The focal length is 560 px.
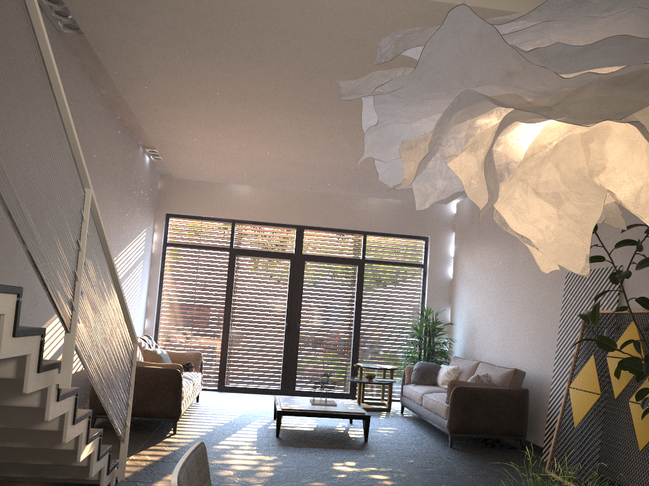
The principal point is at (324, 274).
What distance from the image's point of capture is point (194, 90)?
5384mm

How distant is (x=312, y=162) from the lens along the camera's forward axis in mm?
7601

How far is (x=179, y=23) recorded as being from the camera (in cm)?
415

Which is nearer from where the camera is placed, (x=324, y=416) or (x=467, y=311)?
(x=324, y=416)

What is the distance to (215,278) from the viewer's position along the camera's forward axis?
9.54 metres

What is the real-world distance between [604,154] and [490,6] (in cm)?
302

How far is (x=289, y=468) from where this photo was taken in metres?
4.90

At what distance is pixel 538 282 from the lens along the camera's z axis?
675 centimetres

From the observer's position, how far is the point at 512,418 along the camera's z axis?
630cm

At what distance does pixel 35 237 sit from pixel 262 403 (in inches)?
258

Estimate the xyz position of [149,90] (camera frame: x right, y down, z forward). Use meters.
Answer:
(-1.71, -1.79, 5.48)

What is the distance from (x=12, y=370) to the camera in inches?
96.1

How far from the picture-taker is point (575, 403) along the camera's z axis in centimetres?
530

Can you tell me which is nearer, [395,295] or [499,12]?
[499,12]

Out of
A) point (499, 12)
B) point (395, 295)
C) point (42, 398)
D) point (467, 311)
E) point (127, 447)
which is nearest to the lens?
point (42, 398)

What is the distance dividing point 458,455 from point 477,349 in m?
2.83

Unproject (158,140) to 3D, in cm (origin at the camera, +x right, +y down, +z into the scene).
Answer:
(-210, -169, 710)

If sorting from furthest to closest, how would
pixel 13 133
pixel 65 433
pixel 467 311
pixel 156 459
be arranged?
pixel 467 311, pixel 156 459, pixel 65 433, pixel 13 133

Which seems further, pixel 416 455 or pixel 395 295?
pixel 395 295

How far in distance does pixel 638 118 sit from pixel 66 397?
2799 millimetres

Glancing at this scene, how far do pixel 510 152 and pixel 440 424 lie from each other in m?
5.59

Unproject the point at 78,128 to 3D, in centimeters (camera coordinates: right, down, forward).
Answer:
(-234, -138, 534)

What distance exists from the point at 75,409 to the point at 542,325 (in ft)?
17.2
